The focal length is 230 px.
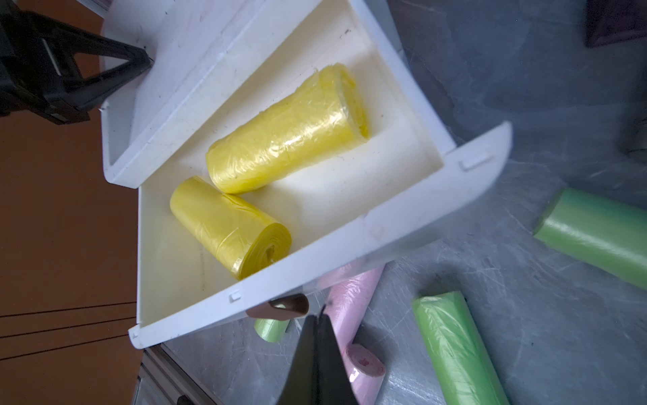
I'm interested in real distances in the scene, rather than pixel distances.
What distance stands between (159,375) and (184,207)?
1.892ft

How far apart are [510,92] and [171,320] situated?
0.388 meters

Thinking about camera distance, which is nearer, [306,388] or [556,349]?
[306,388]

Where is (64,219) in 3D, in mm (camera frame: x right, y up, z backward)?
(-525, -42, -471)

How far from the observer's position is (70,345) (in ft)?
1.623

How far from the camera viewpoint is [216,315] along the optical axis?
0.419 feet

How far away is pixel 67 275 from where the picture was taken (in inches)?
18.92

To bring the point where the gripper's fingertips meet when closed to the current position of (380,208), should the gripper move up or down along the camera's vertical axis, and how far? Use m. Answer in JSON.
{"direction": "up", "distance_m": 0.047}

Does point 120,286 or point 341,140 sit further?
point 120,286

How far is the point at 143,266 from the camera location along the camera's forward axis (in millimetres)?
199

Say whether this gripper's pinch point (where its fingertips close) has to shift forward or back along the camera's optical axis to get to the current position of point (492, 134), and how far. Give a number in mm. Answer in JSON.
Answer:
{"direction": "back", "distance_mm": 27}

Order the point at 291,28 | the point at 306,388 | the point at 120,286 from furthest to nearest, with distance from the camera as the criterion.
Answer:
1. the point at 120,286
2. the point at 291,28
3. the point at 306,388

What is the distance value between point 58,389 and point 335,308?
66.3 centimetres

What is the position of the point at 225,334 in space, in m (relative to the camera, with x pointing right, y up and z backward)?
(-0.177, -0.247, -0.441)

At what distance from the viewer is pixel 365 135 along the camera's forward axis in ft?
0.479

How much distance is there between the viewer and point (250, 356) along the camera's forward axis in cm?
39.3

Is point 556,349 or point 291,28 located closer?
point 291,28

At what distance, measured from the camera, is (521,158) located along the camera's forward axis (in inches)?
9.47

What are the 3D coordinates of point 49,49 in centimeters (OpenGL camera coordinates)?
(-22.7, 11.7, -19.2)

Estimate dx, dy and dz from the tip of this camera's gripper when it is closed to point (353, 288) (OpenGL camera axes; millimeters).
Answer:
(43, -50, -174)

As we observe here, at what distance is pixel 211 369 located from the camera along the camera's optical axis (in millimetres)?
444

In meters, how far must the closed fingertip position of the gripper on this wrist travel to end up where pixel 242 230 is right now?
0.091

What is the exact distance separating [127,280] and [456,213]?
0.739 meters

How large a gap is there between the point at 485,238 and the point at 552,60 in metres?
0.192

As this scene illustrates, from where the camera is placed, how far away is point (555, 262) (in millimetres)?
210

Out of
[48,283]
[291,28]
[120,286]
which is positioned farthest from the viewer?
[120,286]
